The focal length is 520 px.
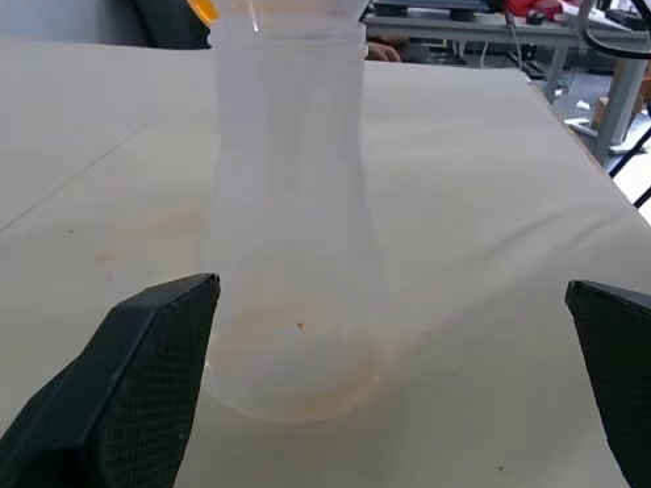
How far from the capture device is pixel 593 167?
1.503 feet

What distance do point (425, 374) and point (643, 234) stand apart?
0.229 metres

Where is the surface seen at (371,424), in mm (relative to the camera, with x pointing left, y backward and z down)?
(-18, -204, 72)

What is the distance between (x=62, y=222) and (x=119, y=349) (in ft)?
1.046

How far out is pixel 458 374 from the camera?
22.9 cm

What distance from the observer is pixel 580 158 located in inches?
18.76

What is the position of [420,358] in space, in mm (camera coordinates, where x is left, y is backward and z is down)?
(-44, -237, 53)

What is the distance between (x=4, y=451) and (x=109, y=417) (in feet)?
0.037

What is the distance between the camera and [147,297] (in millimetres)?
85

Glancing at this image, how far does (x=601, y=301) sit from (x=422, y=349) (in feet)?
0.518

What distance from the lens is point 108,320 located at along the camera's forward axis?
0.077 m

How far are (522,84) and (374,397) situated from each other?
0.613 metres

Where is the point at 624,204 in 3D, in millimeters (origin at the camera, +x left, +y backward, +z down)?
(-235, -394, -31)

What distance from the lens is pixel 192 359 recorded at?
0.278ft

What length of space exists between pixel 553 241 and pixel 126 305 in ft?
1.042

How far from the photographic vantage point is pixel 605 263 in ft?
1.046

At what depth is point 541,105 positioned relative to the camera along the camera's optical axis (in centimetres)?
61.8

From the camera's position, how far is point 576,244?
0.340 m
